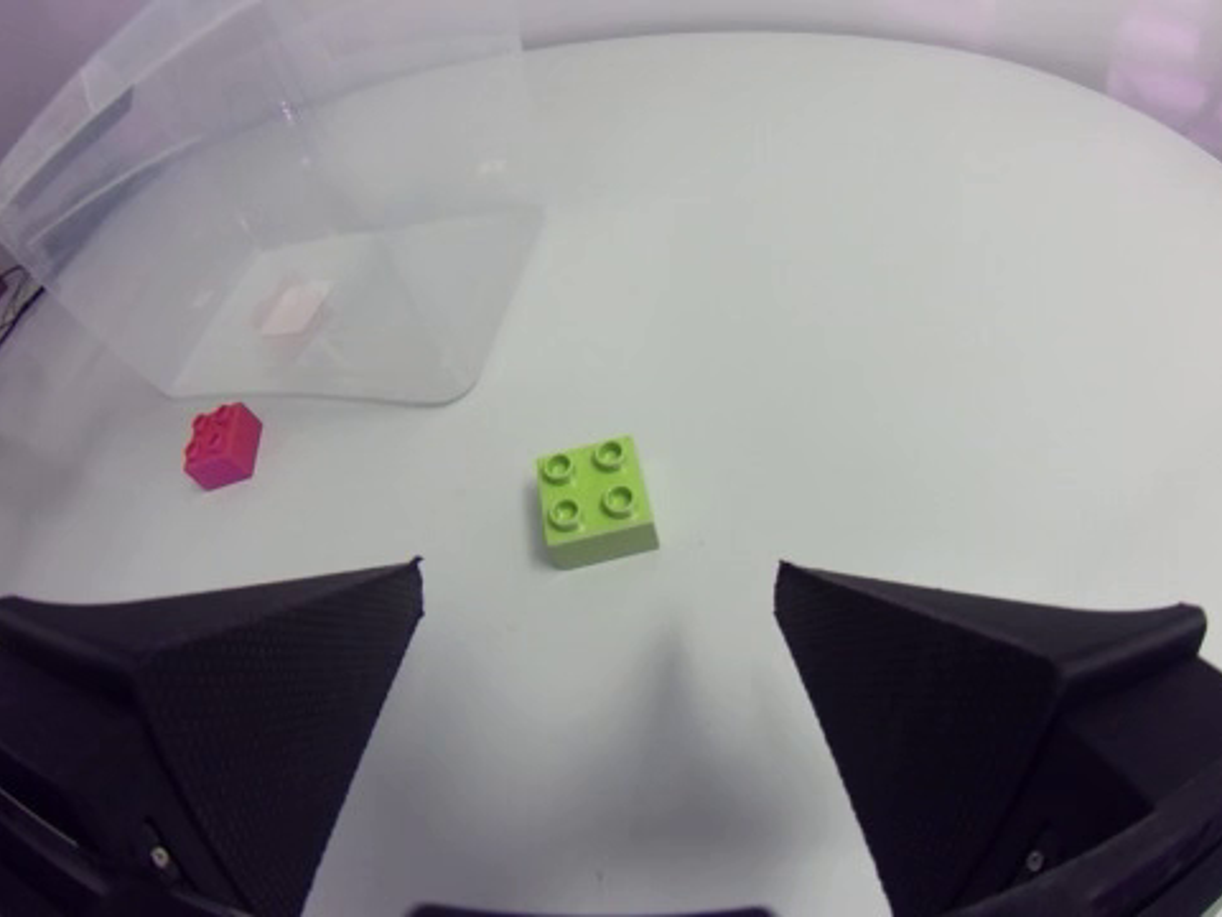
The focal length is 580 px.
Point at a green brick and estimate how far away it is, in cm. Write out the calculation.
Pixel: (596, 523)
Opposite edges: (579, 449), (606, 558)
Size in pixels = sqrt((606 - 579)^2 + (558 - 449)^2) = 112 px
Actual size ≈ 3.4 cm
Depth = focal length * actual size / size in pixels = 580 * 3.4 / 112 = 17.6 cm
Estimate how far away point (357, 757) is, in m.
0.083
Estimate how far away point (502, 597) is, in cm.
17.7
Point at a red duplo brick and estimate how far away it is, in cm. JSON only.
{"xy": [217, 457], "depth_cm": 21.5}
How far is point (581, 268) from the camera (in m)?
0.263
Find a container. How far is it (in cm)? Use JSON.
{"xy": [263, 202], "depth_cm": 15.0}
